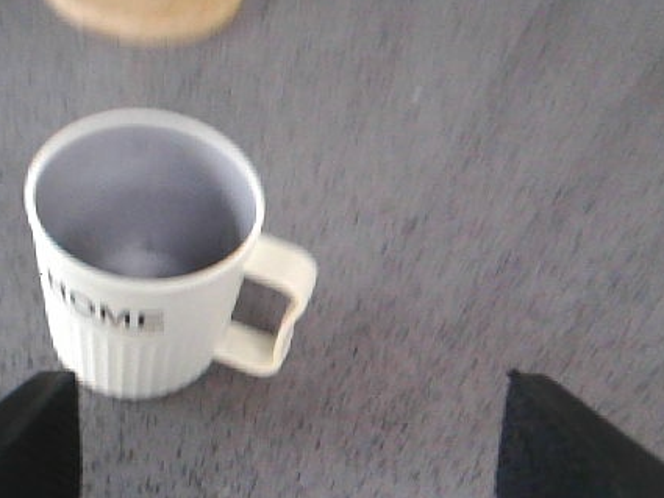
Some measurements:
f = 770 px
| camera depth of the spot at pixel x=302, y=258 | 29.0 centimetres |
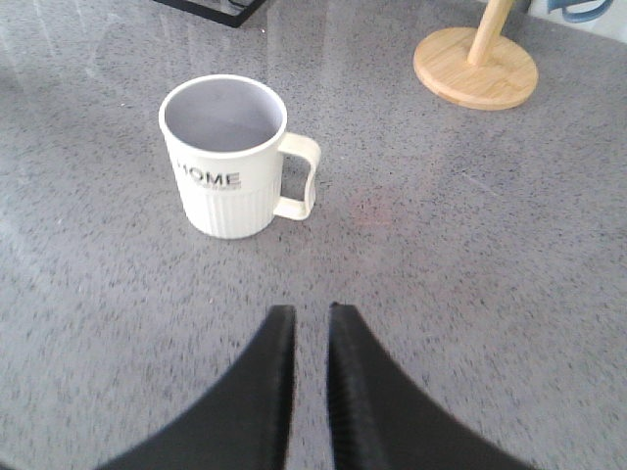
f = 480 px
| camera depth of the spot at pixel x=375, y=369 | 8.4 centimetres |
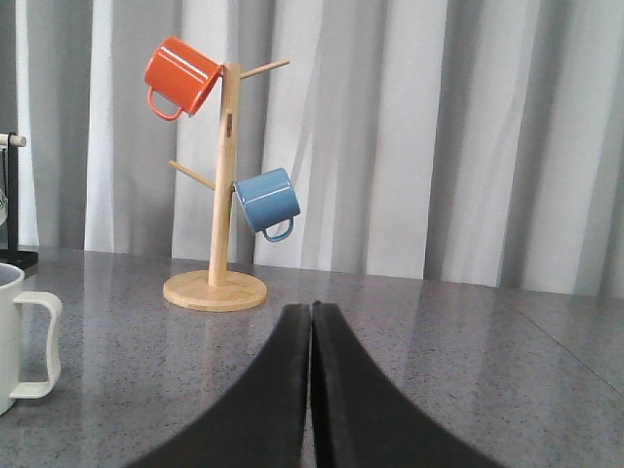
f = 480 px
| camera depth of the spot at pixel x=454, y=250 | 78.9 centimetres |
